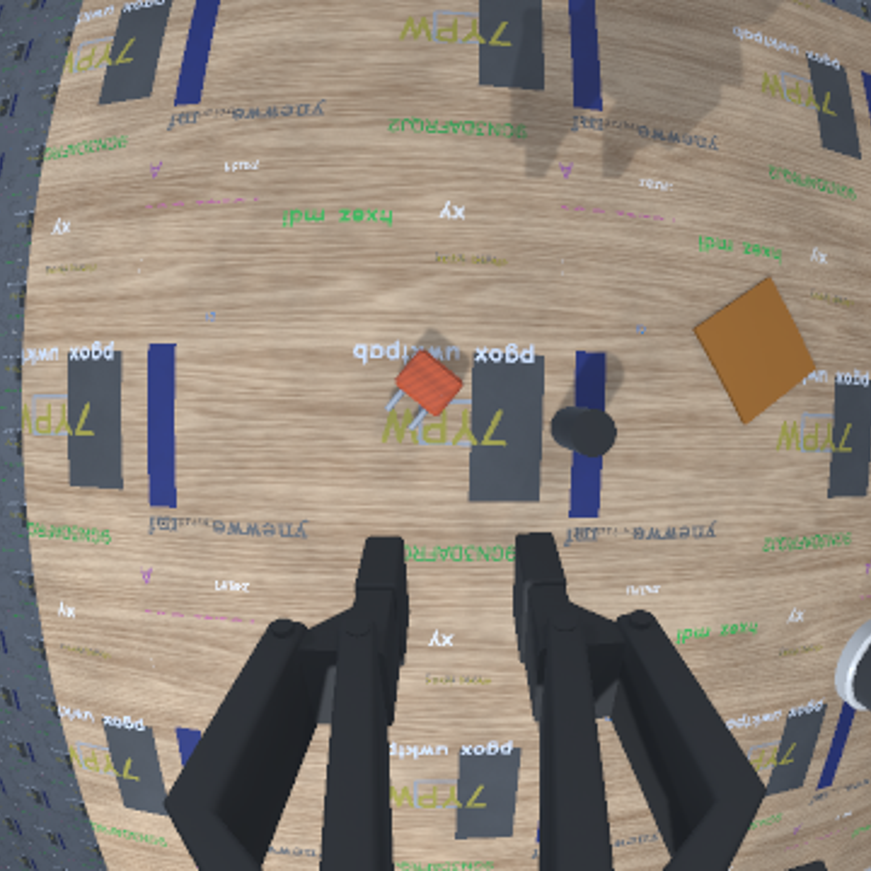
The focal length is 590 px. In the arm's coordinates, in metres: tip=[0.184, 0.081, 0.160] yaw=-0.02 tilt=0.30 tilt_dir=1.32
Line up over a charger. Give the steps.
Charger: pixel (427, 385)
Spot straight below the gripper: (431, 461)
Error right in the picture ~ -0.003 m
Error up in the picture ~ 0.049 m
Picture right, in the arm's axes = (cos(yaw), sin(yaw)) = (cos(-0.02), sin(-0.02)) = (1.000, -0.020)
Picture up, in the arm's axes = (-sin(yaw), cos(yaw)) = (0.020, 1.000)
Move = error right * picture right + error up * picture up = -0.003 * (1.000, -0.020) + 0.049 * (0.020, 1.000) = (-0.002, 0.049) m
Goal = tip + move = (0.184, 0.081) + (-0.002, 0.049) = (0.182, 0.130) m
Distance to move = sqrt((-0.002)**2 + 0.049**2) = 0.049 m
Lined up to begin with (within 0.02 m)? 0.049 >= 0.02, so no
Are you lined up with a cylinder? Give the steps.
Cylinder: pixel (584, 431)
Spot straight below the gripper: (431, 461)
Error right in the picture ~ 0.087 m
Error up in the picture ~ 0.021 m
Picture right, in the arm's axes = (cos(yaw), sin(yaw)) = (cos(-0.02), sin(-0.02)) = (1.000, -0.020)
Picture up, in the arm's axes = (-sin(yaw), cos(yaw)) = (0.020, 1.000)
Move = error right * picture right + error up * picture up = 0.087 * (1.000, -0.020) + 0.021 * (0.020, 1.000) = (0.087, 0.019) m
Goal = tip + move = (0.184, 0.081) + (0.087, 0.019) = (0.271, 0.100) m
Distance to move = sqrt(0.087**2 + 0.019**2) = 0.089 m
Lined up (within 0.02 m)? 0.089 >= 0.02, so no
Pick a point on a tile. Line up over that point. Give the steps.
Tile: pixel (756, 349)
Spot straight below the gripper: (431, 461)
Error right in the picture ~ 0.238 m
Error up in the picture ~ 0.073 m
Picture right, in the arm's axes = (cos(yaw), sin(yaw)) = (cos(-0.02), sin(-0.02)) = (1.000, -0.020)
Picture up, in the arm's axes = (-sin(yaw), cos(yaw)) = (0.020, 1.000)
Move = error right * picture right + error up * picture up = 0.238 * (1.000, -0.020) + 0.073 * (0.020, 1.000) = (0.239, 0.068) m
Goal = tip + move = (0.184, 0.081) + (0.239, 0.068) = (0.423, 0.149) m
Distance to move = sqrt(0.239**2 + 0.068**2) = 0.248 m
Lined up to begin with (within 0.02 m)? 0.248 >= 0.02, so no
